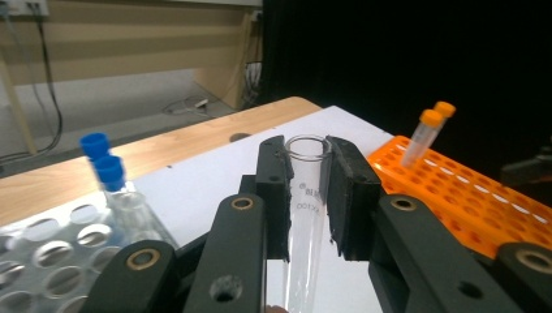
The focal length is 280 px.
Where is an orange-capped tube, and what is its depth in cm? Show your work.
Pixel: (428, 128)
Edges: (408, 166), (435, 111)
Span in the image = sqrt((435 - 408)^2 + (166 - 111)^2) = 61 px
Actual span ≈ 7.9 cm
Depth = focal length * actual span / span in the image = 280 * 7.9 / 61 = 36.3 cm
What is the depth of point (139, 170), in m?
0.383
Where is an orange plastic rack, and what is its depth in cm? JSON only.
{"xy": [491, 217], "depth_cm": 32.2}
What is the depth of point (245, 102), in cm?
197.4
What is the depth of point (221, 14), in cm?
157.9
